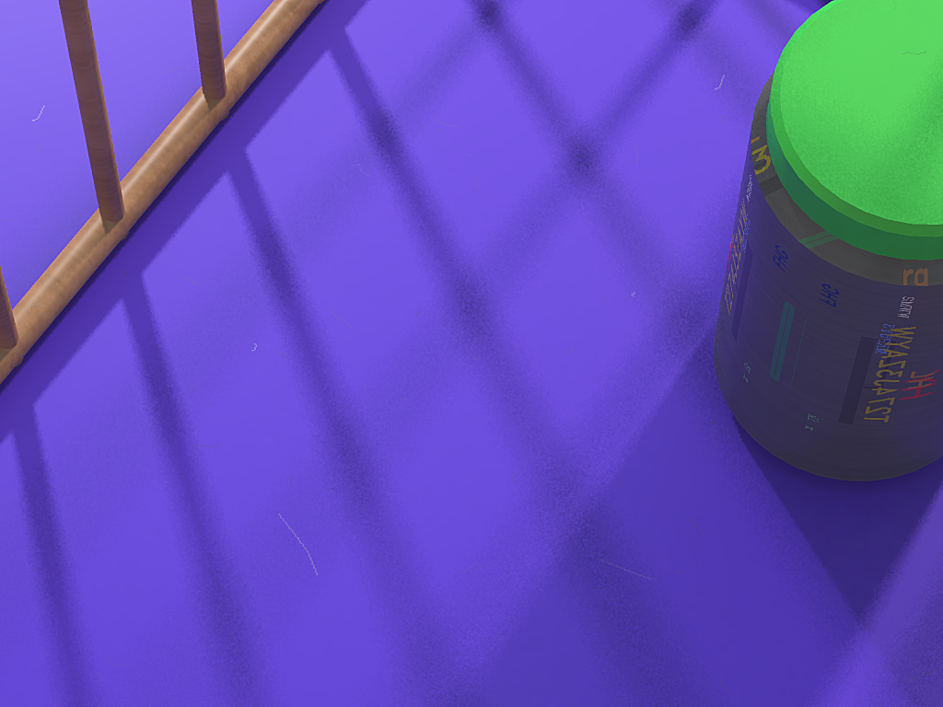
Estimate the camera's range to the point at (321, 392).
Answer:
About 83.1 cm
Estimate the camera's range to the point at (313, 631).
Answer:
About 80.1 cm
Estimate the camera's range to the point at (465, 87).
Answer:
About 87.3 cm
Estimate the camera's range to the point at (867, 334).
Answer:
About 74.2 cm
